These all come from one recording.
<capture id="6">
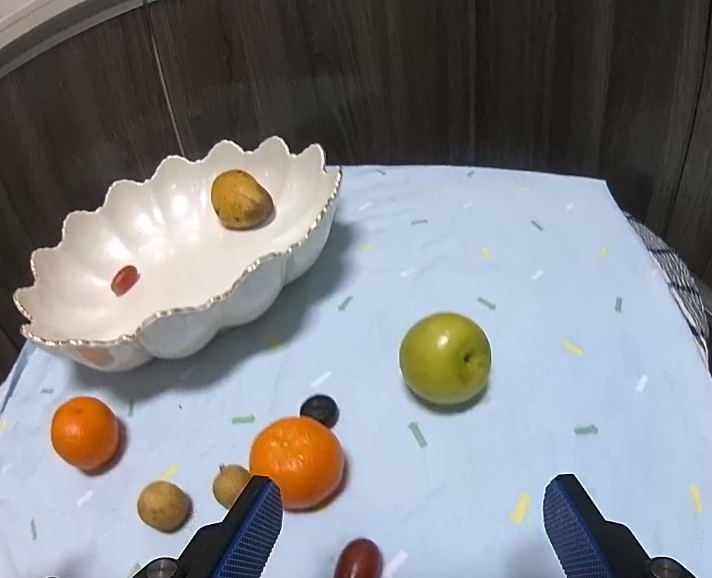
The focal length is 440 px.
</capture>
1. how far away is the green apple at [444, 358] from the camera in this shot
20.6 cm, roughly.
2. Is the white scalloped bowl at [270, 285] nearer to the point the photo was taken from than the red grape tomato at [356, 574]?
No.
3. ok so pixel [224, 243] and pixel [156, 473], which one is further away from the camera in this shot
Pixel [224, 243] sits farther back.
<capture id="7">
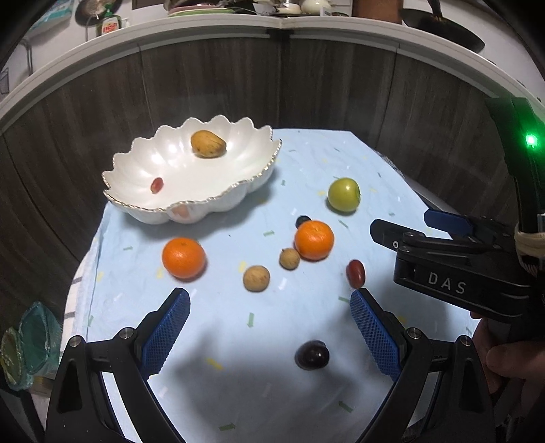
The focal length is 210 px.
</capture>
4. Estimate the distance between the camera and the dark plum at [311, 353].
Somewhere near 14.7 cm.
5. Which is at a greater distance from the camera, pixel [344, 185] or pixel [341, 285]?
It would be pixel [344, 185].
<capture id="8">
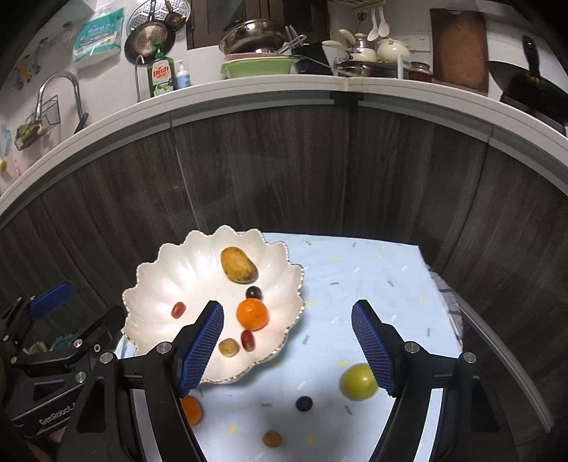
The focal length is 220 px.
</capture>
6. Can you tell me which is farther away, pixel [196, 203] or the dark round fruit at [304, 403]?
Pixel [196, 203] is the more distant one.
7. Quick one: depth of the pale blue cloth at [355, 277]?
Around 37.2 cm.
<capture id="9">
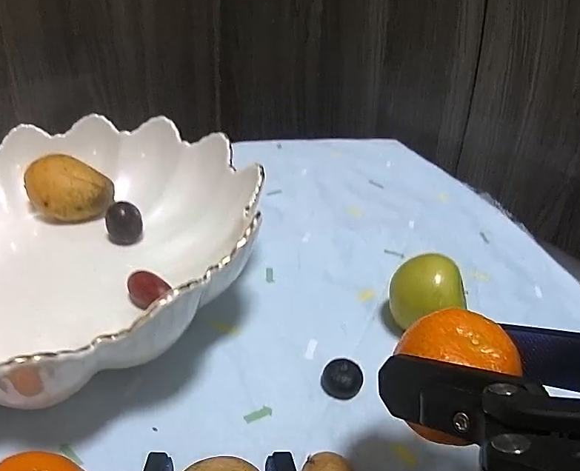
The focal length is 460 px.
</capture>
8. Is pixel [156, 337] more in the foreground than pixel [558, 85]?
Yes.
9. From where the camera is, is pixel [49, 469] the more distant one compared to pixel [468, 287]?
No.
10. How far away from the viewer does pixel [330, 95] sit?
That's 59.6 cm.
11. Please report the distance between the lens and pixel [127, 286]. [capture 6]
Somewhere near 35.4 cm.
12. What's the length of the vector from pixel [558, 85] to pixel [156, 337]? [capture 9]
About 46.7 cm.
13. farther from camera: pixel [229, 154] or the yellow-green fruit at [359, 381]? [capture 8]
Pixel [229, 154] is further.
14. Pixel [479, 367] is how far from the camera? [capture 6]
Around 21.0 cm.
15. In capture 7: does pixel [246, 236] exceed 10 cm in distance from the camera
Yes.
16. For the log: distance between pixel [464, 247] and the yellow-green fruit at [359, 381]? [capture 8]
They're about 32.5 cm apart.
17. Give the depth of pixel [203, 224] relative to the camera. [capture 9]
I'd say 29.5 cm.
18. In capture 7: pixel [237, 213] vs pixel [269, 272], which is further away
I'd go with pixel [237, 213].
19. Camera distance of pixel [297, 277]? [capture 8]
It's roughly 30.7 cm from the lens.
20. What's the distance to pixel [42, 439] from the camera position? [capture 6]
Around 24.6 cm.
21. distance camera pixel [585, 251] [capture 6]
The depth is 31.3 cm.
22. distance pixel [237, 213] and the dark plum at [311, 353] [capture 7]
19.9 cm
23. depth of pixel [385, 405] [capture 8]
Around 19.9 cm.
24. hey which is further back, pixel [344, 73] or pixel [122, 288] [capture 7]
Pixel [344, 73] is further away.
